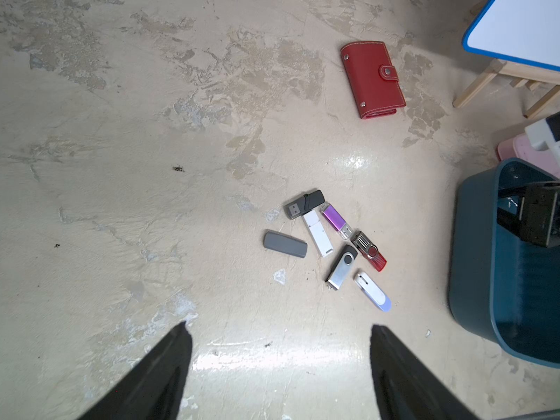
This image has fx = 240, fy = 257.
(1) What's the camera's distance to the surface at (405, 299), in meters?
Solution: 0.324
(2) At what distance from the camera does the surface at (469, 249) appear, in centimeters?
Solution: 31.9
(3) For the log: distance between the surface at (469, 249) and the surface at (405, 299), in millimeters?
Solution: 110
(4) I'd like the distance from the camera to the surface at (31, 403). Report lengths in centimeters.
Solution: 21.4
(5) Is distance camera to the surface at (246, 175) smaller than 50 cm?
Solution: Yes.
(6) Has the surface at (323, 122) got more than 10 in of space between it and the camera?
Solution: Yes.
